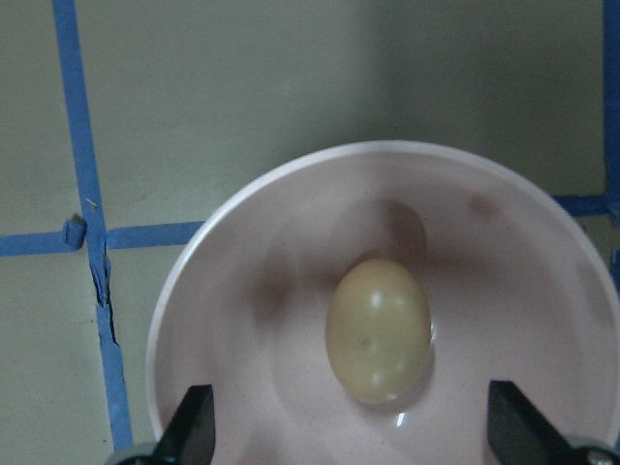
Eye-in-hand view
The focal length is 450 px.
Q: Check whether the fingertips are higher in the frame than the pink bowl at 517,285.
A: no
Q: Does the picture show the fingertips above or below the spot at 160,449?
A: above
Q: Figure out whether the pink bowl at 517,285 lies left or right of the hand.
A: right
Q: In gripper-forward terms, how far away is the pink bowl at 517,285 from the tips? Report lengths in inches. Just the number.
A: 0.7
